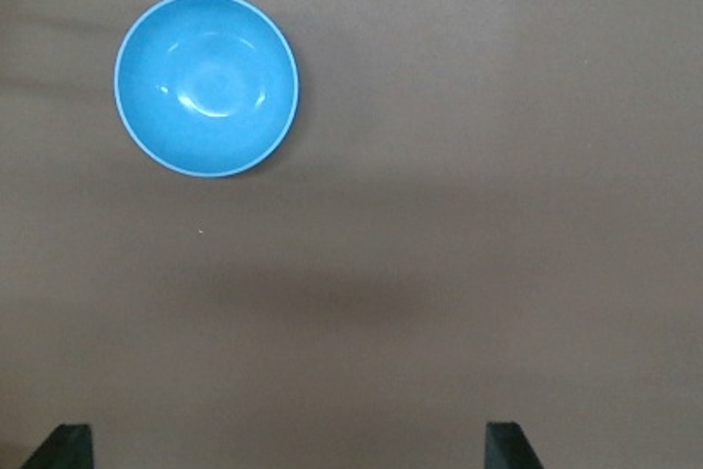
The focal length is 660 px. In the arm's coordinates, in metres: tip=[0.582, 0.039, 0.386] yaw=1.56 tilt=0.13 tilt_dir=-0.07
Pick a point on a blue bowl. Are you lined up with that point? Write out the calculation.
Blue bowl: pixel (204, 65)
Where the gripper would land: (325, 158)
Error right in the picture: about -0.093 m
Error up in the picture: about 0.077 m
Picture right, in the arm's axes = (cos(yaw), sin(yaw)) = (cos(1.56), sin(1.56)) = (0.011, 1.000)
Picture up, in the arm's axes = (-sin(yaw), cos(yaw)) = (-1.000, 0.011)
Move = error right * picture right + error up * picture up = -0.093 * (0.011, 1.000) + 0.077 * (-1.000, 0.011) = (-0.078, -0.092) m
New position = tip + move = (0.582, 0.039) + (-0.078, -0.092) = (0.504, -0.053) m
Length of the move = sqrt((-0.078)^2 + (-0.092)^2) = 0.121 m
Lined up (within 0.02 m)? 0.121 >= 0.02, so no
